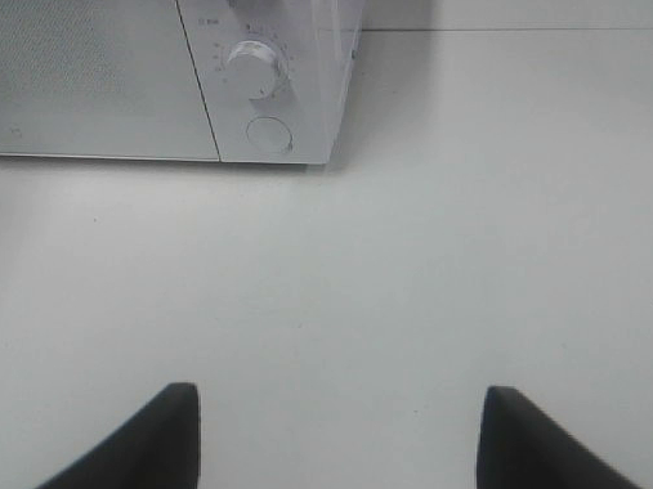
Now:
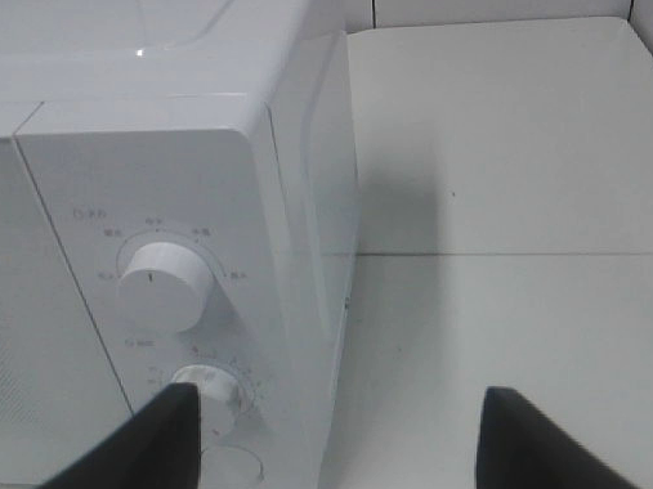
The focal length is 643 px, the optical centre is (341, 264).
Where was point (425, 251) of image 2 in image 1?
[420, 28]
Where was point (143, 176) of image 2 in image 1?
out of view
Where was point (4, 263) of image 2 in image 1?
out of view
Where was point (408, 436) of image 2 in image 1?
[398, 143]
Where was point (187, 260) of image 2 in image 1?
out of view
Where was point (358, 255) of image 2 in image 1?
[364, 30]
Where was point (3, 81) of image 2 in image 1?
out of view
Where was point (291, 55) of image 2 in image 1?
out of view
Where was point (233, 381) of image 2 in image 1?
[274, 54]
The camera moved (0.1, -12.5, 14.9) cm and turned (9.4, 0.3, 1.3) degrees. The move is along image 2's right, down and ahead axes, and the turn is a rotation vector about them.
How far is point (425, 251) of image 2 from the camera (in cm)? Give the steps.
Match in image 1: (420, 28)
Lens distortion: small
Corrected for the turn = (420, 28) rotated by (-9.4, -0.3, -1.3) degrees = (409, 140)
Disparity in y = 140 − 251 = -111 px
Pixels from centre = 140 − 264 = -124 px
Depth = (focal length × move down − pixels from centre × move ahead) ÷ disparity = (643 × (-12.5) − (-124) × 14.9) ÷ (-111) = (-8037.5 − (-1847.6)) ÷ (-111) = -6189.9 ÷ (-111) = 55.8 cm
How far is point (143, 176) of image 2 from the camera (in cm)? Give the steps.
Match in image 1: out of view, so can't triangulate
Estimated depth ≈ 24.6 cm
